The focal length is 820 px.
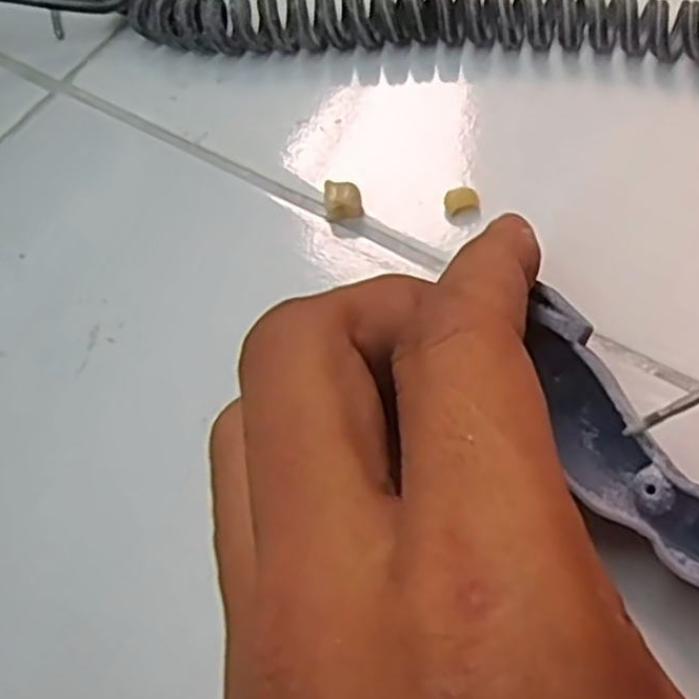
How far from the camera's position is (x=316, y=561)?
0.116 m

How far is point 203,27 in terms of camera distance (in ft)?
0.771

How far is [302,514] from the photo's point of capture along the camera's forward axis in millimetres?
120

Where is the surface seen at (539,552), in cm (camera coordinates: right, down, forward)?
(2.3, 2.5, 10.2)

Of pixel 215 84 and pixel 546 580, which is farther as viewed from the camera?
pixel 215 84

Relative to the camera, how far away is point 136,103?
0.242 metres

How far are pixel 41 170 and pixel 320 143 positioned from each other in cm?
7.8

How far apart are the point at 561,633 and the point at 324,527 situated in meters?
0.036

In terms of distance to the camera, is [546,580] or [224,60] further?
[224,60]

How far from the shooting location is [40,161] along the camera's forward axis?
0.776 ft

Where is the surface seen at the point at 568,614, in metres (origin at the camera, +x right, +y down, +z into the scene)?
(0.026, 0.031, 0.097)

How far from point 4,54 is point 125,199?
0.240 ft

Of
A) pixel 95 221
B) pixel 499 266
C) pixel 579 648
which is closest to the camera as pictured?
pixel 579 648

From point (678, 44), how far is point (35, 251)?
183mm

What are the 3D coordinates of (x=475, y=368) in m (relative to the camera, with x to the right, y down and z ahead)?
(0.019, 0.003, 0.122)

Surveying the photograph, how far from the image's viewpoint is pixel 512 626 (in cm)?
9.6

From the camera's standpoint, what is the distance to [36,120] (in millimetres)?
243

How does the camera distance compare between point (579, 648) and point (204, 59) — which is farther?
point (204, 59)

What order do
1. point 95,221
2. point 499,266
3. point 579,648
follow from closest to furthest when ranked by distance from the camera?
point 579,648 → point 499,266 → point 95,221

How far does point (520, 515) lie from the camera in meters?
0.105

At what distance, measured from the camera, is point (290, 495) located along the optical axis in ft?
0.402

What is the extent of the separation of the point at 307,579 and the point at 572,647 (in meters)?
0.036

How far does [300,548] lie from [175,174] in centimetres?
14.0
